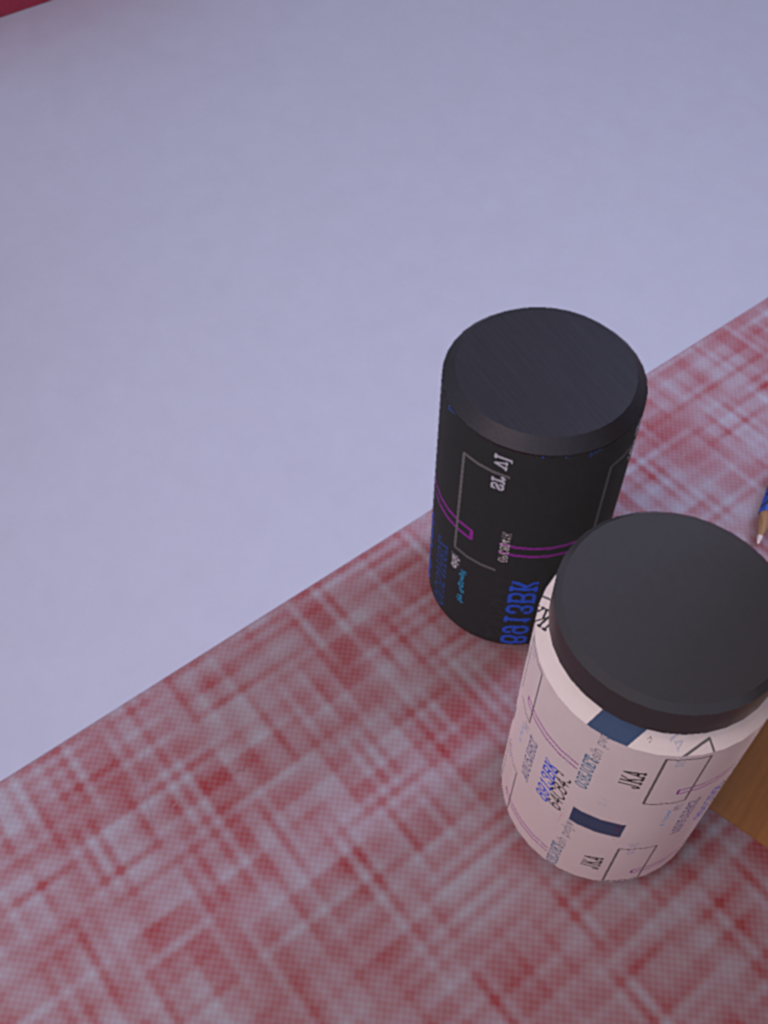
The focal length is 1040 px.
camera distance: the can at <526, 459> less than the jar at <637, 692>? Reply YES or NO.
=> NO
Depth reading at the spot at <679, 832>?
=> The spot at <679, 832> has a depth from the camera of 322 mm.
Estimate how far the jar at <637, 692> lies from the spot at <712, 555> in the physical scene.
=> Measured in 3D, the distance from the spot at <712, 555> to the jar at <637, 692> is 49 mm.
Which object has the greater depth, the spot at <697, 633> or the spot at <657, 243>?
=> As for the spot at <697, 633> and the spot at <657, 243>, the farther away is the spot at <657, 243>.
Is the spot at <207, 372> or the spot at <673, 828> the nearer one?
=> Of the spot at <207, 372> and the spot at <673, 828>, nearest the camera position is the spot at <673, 828>.
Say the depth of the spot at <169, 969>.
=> The camera is separated from the spot at <169, 969> by 336 mm.
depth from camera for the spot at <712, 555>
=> The spot at <712, 555> appears at a camera distance of 281 mm.
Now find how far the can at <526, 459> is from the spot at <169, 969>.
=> The spot at <169, 969> and the can at <526, 459> sit about 200 mm from each other.
